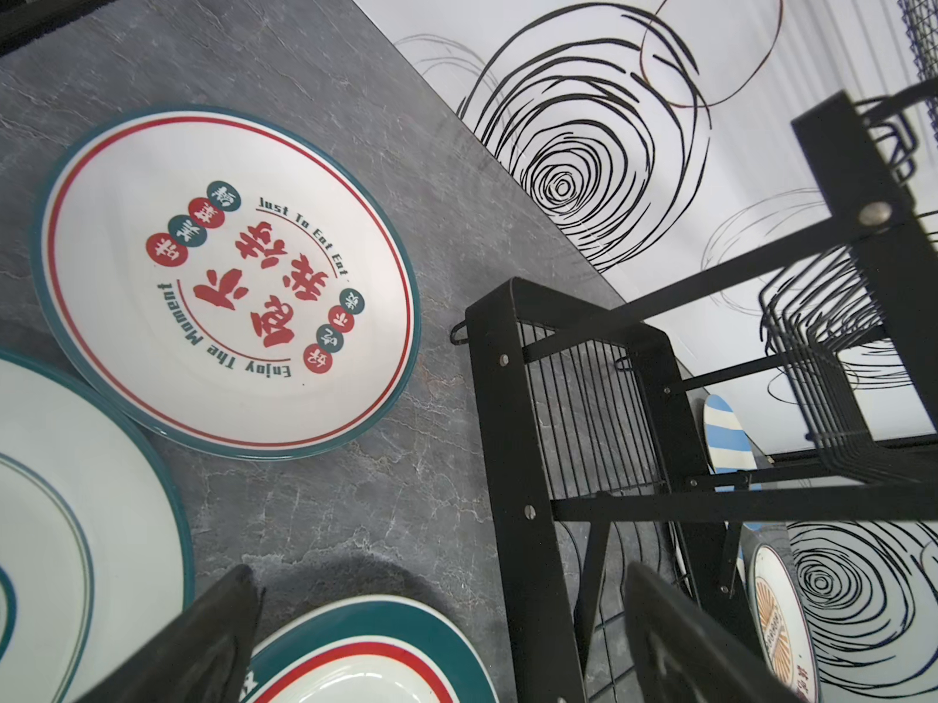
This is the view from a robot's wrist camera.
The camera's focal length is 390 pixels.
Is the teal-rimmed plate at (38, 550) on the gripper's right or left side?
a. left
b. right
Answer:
a.
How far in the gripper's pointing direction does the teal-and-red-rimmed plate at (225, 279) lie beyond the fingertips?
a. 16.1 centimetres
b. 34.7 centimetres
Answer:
a.
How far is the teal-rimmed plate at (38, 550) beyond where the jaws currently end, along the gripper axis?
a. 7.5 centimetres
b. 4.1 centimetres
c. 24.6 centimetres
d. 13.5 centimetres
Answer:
b.
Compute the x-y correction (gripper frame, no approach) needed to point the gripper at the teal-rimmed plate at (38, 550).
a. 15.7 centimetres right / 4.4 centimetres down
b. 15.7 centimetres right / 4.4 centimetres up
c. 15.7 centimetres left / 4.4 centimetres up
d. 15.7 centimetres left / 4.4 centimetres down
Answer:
d.
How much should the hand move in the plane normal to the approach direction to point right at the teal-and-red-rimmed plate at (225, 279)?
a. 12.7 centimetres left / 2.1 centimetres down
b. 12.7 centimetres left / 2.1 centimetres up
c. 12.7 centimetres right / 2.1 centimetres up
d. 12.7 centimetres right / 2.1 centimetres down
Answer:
b.
